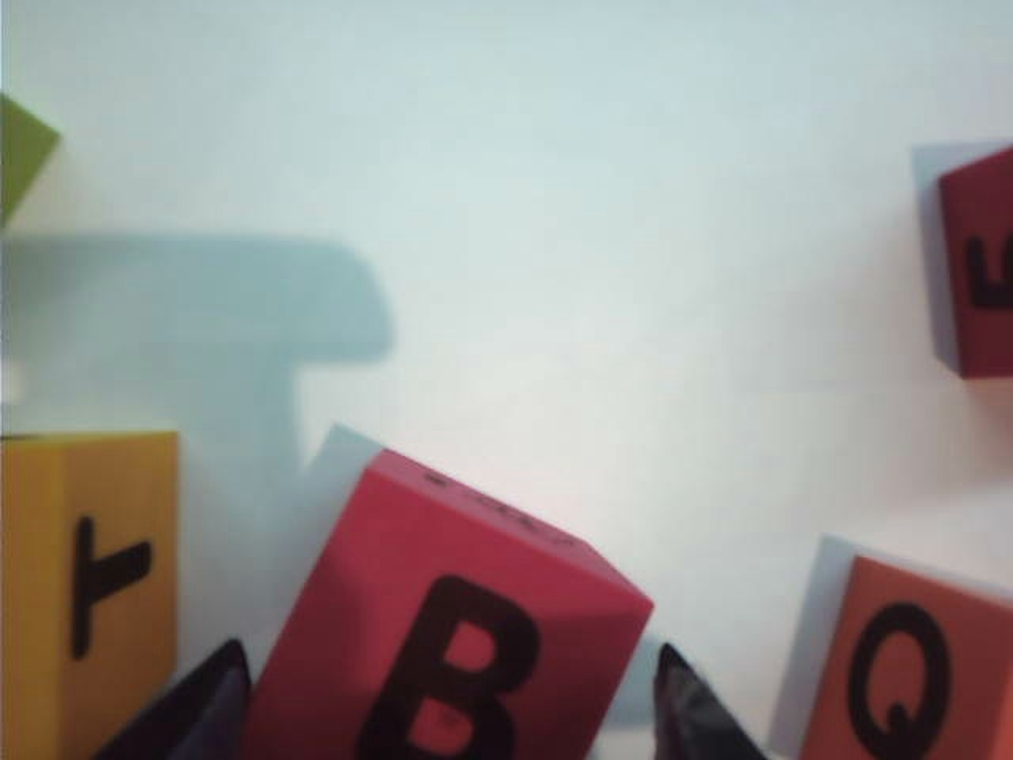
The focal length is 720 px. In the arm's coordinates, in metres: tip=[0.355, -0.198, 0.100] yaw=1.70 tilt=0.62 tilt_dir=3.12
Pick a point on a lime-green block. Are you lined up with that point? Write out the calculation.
Lime-green block: pixel (24, 151)
Where the gripper would land if it went straight down: (449, 652)
Error right in the picture ~ -0.087 m
Error up in the picture ~ 0.086 m
Picture right, in the arm's axes = (cos(yaw), sin(yaw)) = (cos(1.70), sin(1.70)) = (-0.129, 0.992)
Picture up, in the arm's axes = (-sin(yaw), cos(yaw)) = (-0.992, -0.129)
Move = error right * picture right + error up * picture up = -0.087 * (-0.129, 0.992) + 0.086 * (-0.992, -0.129) = (-0.074, -0.097) m
New position = tip + move = (0.355, -0.198) + (-0.074, -0.097) = (0.281, -0.295) m
Distance to move = sqrt((-0.074)**2 + (-0.097)**2) = 0.122 m
Lined up (within 0.02 m)? 0.122 >= 0.02, so no
